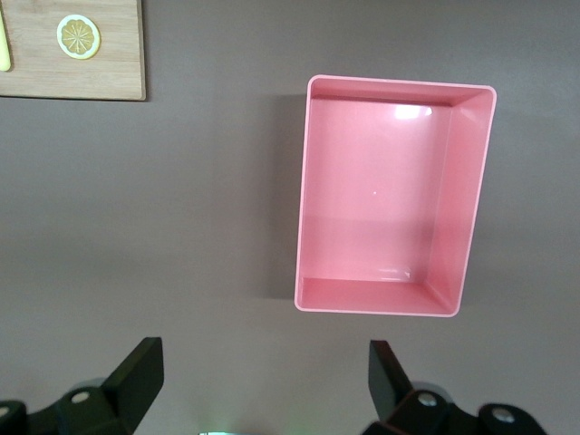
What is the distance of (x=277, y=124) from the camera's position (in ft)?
1.784

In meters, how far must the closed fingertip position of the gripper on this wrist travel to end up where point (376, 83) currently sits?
0.397

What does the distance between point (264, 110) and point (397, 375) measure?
48.2cm

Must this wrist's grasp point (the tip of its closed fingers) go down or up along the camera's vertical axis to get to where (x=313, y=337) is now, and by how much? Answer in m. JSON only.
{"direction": "down", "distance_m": 0.152}

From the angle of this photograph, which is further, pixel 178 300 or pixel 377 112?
pixel 178 300

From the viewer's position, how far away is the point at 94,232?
58.0 centimetres

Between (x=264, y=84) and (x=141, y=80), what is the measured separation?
7.21 inches

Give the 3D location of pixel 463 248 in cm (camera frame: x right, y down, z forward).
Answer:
(24.2, 4.2, 49.3)

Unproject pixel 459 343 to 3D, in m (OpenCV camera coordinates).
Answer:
(0.303, 0.225, 0.630)

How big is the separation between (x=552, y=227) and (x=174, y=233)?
0.632 metres

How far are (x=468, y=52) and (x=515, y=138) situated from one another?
15.4 centimetres

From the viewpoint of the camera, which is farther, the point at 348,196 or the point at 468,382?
the point at 468,382

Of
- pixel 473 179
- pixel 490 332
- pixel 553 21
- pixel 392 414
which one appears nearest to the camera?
pixel 392 414

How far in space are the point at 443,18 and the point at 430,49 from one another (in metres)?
0.045

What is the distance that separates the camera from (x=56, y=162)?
554 mm

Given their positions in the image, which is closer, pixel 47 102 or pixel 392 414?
pixel 392 414

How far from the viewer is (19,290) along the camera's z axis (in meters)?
0.601

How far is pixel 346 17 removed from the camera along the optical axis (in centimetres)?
51.0

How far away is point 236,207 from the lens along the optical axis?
57.3 centimetres

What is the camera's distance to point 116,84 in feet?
1.714

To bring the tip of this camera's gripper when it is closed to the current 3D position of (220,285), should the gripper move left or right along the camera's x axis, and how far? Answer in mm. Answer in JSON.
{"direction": "left", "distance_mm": 112}

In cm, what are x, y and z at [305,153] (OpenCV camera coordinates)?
(1.8, -8.7, 46.7)

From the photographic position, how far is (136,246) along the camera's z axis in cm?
58.6

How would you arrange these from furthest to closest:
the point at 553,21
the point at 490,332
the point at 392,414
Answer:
1. the point at 490,332
2. the point at 553,21
3. the point at 392,414

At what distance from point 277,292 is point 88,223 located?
33.6 cm

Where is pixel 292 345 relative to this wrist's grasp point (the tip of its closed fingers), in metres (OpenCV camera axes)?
(0.011, 0.168, 0.465)

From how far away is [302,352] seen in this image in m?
0.633
